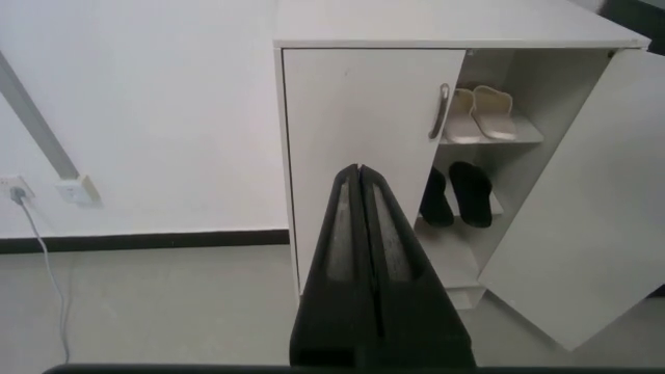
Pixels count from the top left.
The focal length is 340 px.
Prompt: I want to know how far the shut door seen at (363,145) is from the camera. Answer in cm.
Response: 48.1 centimetres.

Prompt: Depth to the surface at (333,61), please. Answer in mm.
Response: Looks like 389 millimetres.

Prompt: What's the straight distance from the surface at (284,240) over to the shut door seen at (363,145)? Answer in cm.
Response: Looks like 58.9 centimetres.

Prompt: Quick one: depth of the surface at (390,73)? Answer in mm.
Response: Roughly 411 millimetres from the viewpoint.

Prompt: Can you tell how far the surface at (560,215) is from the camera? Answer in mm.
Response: It's roughly 600 millimetres from the lens.

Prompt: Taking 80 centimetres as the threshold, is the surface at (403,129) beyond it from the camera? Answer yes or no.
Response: No.

